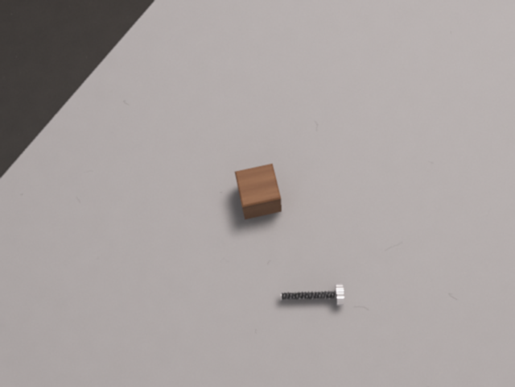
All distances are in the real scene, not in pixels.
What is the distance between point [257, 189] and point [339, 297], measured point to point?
9.2 centimeters
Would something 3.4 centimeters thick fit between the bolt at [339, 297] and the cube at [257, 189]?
yes
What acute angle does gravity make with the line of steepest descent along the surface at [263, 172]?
90 degrees
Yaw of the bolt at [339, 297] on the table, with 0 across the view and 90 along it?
1 degree
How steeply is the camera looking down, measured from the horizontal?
68 degrees
